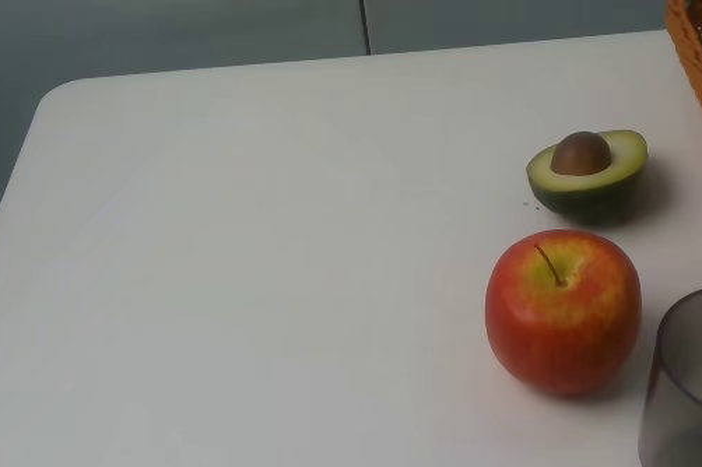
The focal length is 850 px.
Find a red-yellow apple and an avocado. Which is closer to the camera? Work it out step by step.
Red-yellow apple: pixel (562, 312), depth: about 39.9 cm
Avocado: pixel (588, 168), depth: about 49.7 cm
Comparison: 39.9 < 49.7
Answer: red-yellow apple
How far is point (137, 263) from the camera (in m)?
0.522
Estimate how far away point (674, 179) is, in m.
0.548
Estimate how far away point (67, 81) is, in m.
0.700
